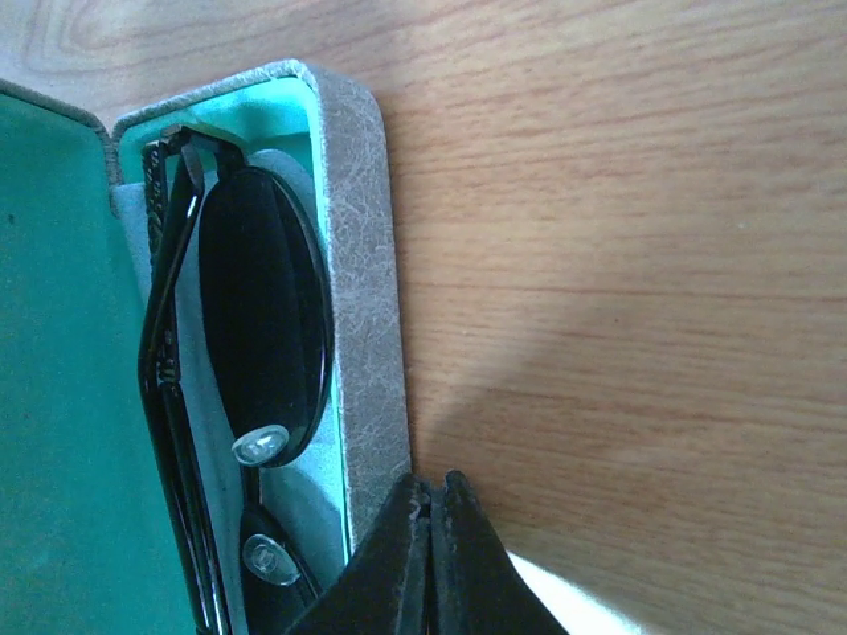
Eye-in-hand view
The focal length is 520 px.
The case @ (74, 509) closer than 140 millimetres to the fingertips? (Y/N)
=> Y
